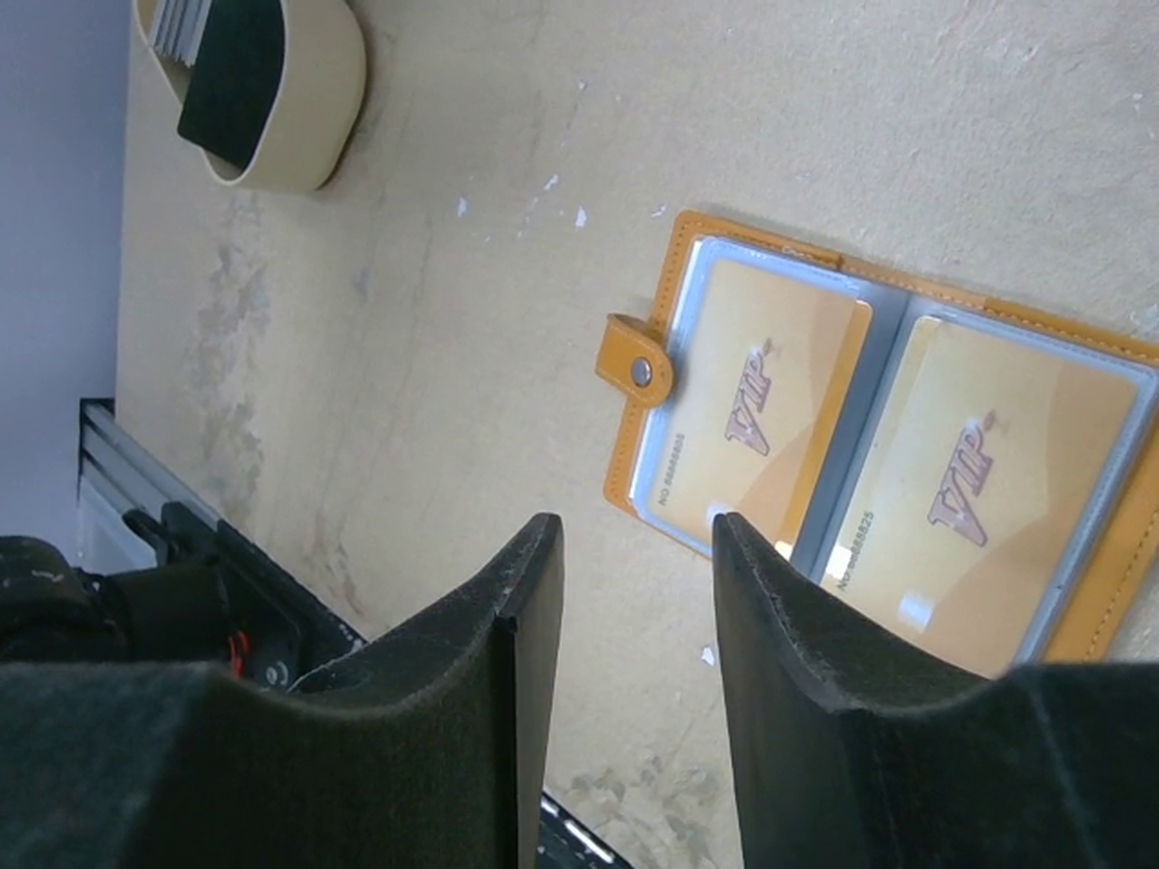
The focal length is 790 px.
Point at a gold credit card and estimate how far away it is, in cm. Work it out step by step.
Position in the image: (1005, 411)
Edge pixels: (869, 451), (1072, 532)
Span in the image = √((1072 - 869)² + (532 - 451)²) = 219 px
True span ≈ 5.3 cm
Distance = focal length × true span / span in the image = 790 × 5.3 / 219 = 19.1 cm
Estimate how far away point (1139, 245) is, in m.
0.18
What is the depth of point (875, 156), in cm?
22.0
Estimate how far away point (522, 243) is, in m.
0.31
